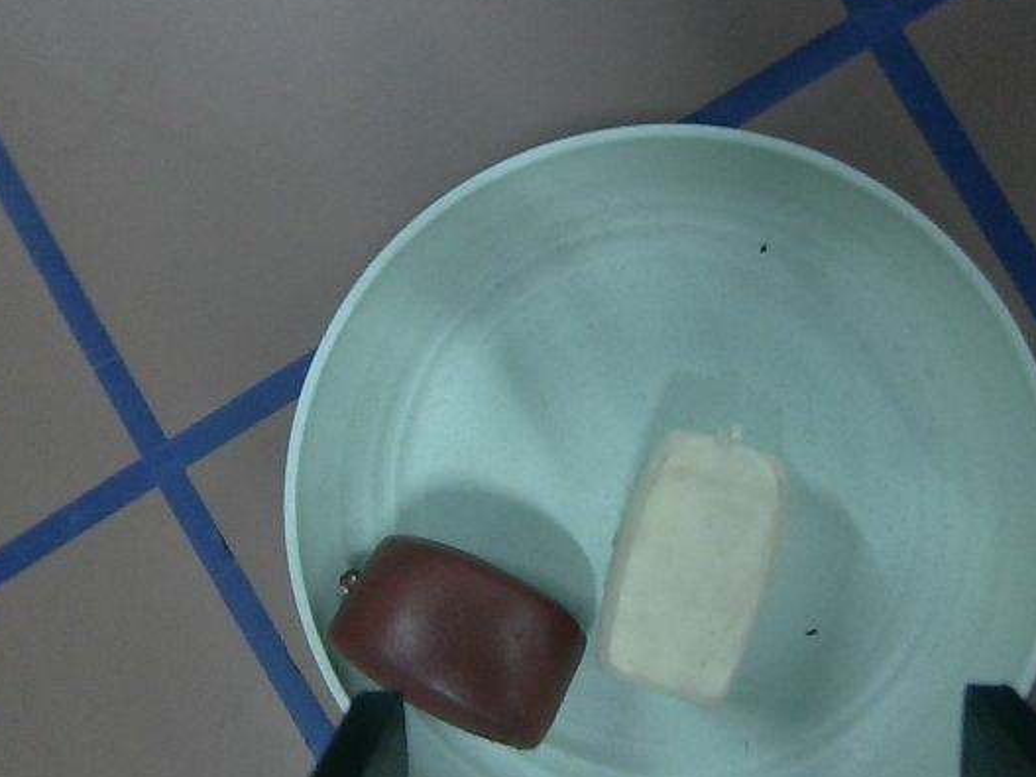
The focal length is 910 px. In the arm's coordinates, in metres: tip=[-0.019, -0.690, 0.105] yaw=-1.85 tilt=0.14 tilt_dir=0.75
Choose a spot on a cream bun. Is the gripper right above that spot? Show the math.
Cream bun: at (692, 567)
Going straight down, the gripper lands at: (686, 620)
Offset right in the picture ≈ 0.001 m
Offset up in the picture ≈ 0.013 m
Picture right, in the arm's axes = (cos(yaw), sin(yaw)) = (cos(-1.85), sin(-1.85)) = (-0.276, -0.961)
Picture up, in the arm's axes = (-sin(yaw), cos(yaw)) = (0.961, -0.276)
Move = offset right × picture right + offset up × picture up = 0.001 × (-0.276, -0.961) + 0.013 × (0.961, -0.276) = (0.012, -0.005) m
Target = tip + move = (-0.019, -0.690) + (0.012, -0.005) = (-0.007, -0.695) m
Length of the move = √(0.012² + (-0.005)²) = 0.013 m
Lined up (within 0.02 m)? 0.013 < 0.02, so yes
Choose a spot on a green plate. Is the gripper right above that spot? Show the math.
Green plate: at (915, 341)
Going straight down, the gripper lands at: (686, 620)
Offset right in the picture ≈ 0.059 m
Offset up in the picture ≈ 0.065 m
Picture right, in the arm's axes = (cos(yaw), sin(yaw)) = (cos(-1.85), sin(-1.85)) = (-0.276, -0.961)
Picture up, in the arm's axes = (-sin(yaw), cos(yaw)) = (0.961, -0.276)
Move = offset right × picture right + offset up × picture up = 0.059 × (-0.276, -0.961) + 0.065 × (0.961, -0.276) = (0.046, -0.075) m
Target = tip + move = (-0.019, -0.690) + (0.046, -0.075) = (0.027, -0.765) m
Length of the move = √(0.046² + (-0.075)²) = 0.088 m
Lined up (within 0.02 m)? 0.088 ≥ 0.02, so no
